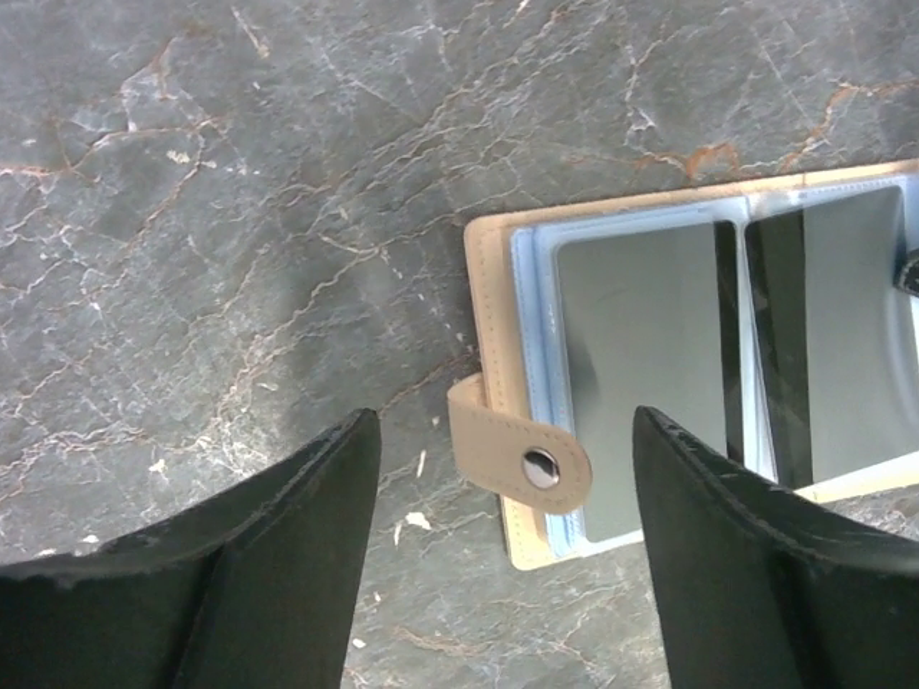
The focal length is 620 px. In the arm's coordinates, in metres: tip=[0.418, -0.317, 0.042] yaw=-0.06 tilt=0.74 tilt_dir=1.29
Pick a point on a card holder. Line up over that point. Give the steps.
Card holder: pixel (496, 431)
Spot straight below the gripper: (504, 423)
Error right in the picture ~ -0.002 m
Error up in the picture ~ -0.003 m
Picture right, in the arm's axes = (cos(yaw), sin(yaw)) = (cos(-0.06), sin(-0.06)) = (0.998, -0.060)
Picture up, in the arm's axes = (-sin(yaw), cos(yaw)) = (0.060, 0.998)
Move = error right * picture right + error up * picture up = -0.002 * (0.998, -0.060) + (-0.003) * (0.060, 0.998) = (-0.002, -0.003) m
Goal = tip + move = (0.418, -0.317) + (-0.002, -0.003) = (0.416, -0.320) m
Length of the move = sqrt((-0.002)**2 + (-0.003)**2) = 0.004 m
Lined up before moving (within 0.02 m)? 0.004 < 0.02, so yes
